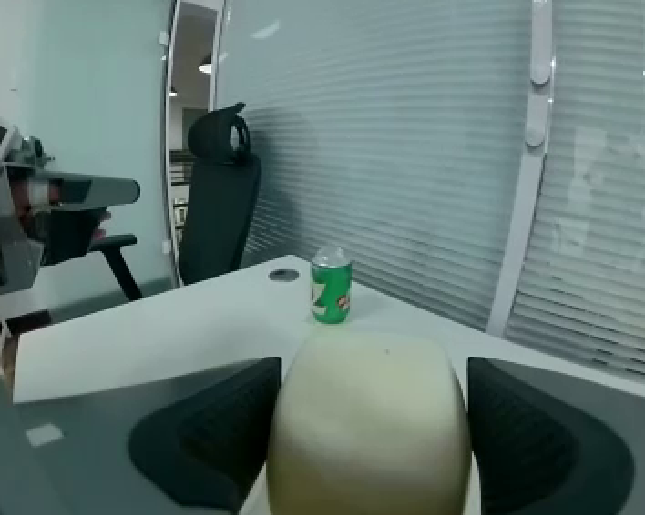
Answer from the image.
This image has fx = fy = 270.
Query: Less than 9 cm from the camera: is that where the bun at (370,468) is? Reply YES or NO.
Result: YES
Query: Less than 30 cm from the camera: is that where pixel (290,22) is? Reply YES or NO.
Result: NO
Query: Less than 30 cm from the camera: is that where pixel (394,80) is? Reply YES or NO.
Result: NO
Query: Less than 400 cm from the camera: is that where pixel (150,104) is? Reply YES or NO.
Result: YES
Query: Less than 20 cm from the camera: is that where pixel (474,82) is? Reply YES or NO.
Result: NO
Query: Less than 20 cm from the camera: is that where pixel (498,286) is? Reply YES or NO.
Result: NO
